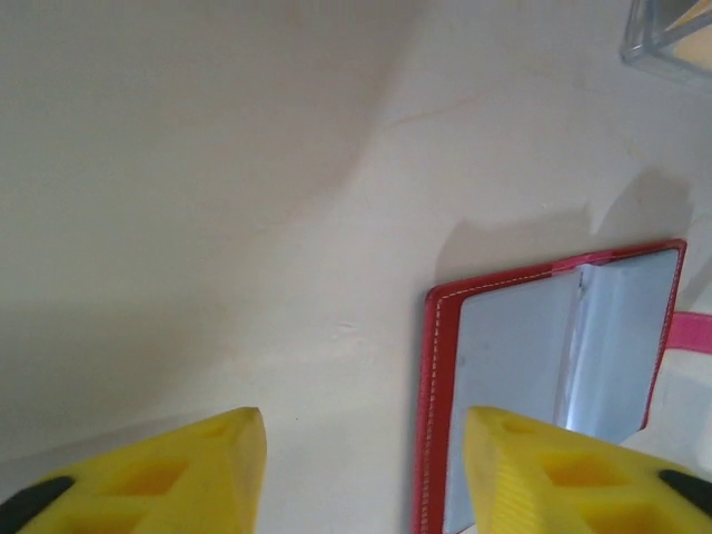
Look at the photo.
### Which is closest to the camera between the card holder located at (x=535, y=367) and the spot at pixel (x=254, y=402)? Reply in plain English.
Closer: the spot at pixel (x=254, y=402)

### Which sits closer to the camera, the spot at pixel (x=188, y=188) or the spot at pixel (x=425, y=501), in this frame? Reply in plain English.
The spot at pixel (x=188, y=188) is in front.

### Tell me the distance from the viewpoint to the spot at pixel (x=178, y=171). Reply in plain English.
It's about 93 mm away.

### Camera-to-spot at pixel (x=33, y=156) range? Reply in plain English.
Its depth is about 80 mm.

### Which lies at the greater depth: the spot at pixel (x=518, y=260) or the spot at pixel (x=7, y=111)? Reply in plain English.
My answer is the spot at pixel (x=518, y=260).

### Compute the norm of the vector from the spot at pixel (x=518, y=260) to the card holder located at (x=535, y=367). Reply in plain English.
Approximately 42 mm.

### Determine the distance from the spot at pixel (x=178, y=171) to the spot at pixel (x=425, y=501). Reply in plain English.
Looks like 138 mm.

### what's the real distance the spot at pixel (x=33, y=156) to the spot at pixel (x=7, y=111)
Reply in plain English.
~8 mm

